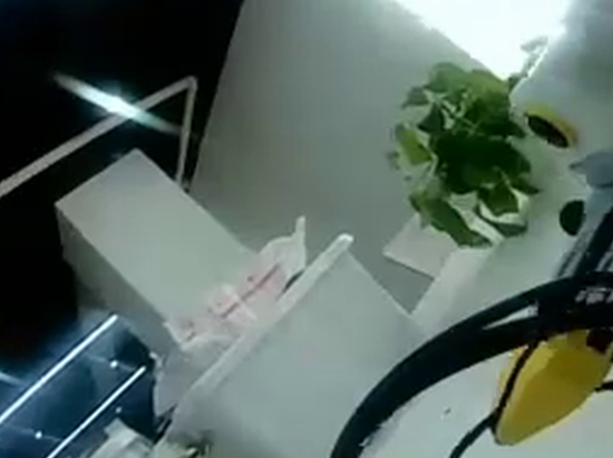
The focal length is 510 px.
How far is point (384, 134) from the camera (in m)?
3.073
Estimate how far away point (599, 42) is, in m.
0.172
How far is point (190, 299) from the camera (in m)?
2.825
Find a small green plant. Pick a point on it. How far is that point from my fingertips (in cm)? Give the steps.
Where the fingertips would meet: pixel (323, 419), depth: about 12.4 cm
Small green plant: pixel (456, 153), depth: about 88.9 cm
Ahead = object depth - fingertip depth = 88.9 - 12.4 = 76.5 cm
Right of the fingertips: about 22.1 cm
Down from the fingertips: about -17.2 cm
Total distance = sqrt(ahead^2 + right^2 + down^2) = sqrt(76.5^2 + 22.1^2 + (-17.2)^2) = 81.5 cm
